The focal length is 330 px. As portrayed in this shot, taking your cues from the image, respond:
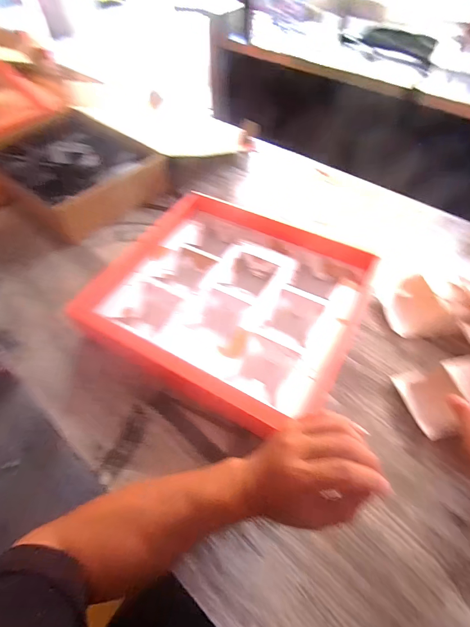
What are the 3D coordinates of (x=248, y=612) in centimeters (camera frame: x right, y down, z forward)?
(1.3, 30.2, 32.9)

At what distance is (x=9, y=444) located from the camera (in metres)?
1.075

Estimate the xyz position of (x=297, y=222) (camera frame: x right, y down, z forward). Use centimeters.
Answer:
(15.3, -22.3, 79.9)

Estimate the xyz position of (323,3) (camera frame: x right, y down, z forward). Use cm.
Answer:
(30.8, -107.7, 113.2)

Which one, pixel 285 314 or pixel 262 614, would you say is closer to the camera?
pixel 262 614

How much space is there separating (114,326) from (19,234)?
1.483ft

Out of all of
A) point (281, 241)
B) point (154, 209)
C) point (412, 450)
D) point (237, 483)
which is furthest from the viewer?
point (154, 209)

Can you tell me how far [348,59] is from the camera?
41.96 inches

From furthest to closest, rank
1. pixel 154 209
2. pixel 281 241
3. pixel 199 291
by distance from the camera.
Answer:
pixel 154 209 > pixel 281 241 > pixel 199 291

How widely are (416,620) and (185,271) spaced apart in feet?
1.800

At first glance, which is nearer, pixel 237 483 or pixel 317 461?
pixel 317 461

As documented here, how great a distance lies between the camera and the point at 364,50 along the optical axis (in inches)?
42.97

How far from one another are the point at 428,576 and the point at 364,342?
0.286 meters

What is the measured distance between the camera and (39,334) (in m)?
0.522

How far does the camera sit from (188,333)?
504mm

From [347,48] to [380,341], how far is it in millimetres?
1113

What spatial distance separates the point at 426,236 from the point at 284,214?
0.315m

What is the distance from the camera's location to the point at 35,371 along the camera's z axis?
0.487 m

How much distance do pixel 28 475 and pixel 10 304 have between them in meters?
0.796

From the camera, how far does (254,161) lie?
866 millimetres

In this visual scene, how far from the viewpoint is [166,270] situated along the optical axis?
0.587 meters

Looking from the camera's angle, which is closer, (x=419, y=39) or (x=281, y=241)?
(x=281, y=241)

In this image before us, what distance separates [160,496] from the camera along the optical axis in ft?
1.076
